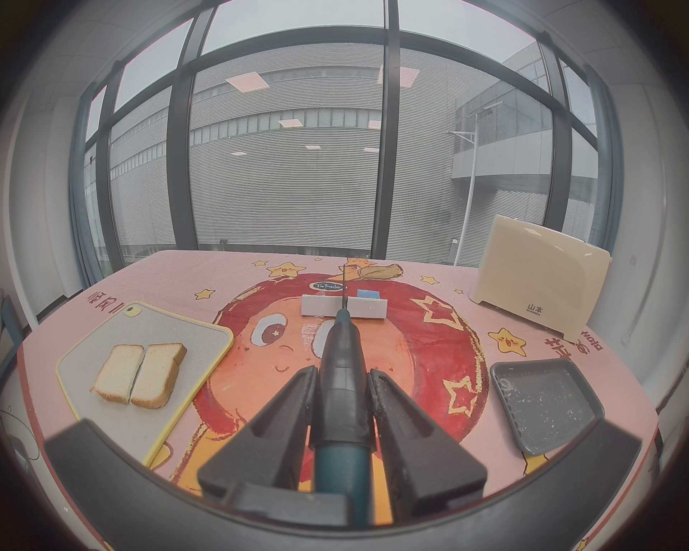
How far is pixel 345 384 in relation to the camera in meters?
0.074

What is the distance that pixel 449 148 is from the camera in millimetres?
916

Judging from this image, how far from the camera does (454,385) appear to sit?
153 mm

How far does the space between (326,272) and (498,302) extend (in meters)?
0.333

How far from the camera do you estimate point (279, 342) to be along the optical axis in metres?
0.203

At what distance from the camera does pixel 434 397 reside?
14.4 centimetres

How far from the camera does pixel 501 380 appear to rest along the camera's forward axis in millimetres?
135

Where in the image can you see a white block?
(361, 306)

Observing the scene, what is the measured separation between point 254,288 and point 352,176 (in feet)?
3.318

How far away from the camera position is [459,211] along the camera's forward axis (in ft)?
3.532

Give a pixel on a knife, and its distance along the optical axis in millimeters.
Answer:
(341,411), 62 millimeters

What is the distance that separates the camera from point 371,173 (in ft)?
3.479

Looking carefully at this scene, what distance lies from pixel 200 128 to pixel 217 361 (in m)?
1.688

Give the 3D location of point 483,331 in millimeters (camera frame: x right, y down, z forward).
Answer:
(204, 81, 226)

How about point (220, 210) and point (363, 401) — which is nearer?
point (363, 401)

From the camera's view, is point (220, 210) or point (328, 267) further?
point (220, 210)

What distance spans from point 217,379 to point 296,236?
3.907 ft

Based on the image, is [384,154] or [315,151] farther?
[315,151]

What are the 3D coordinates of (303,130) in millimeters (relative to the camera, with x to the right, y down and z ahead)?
(-244, -890, 954)
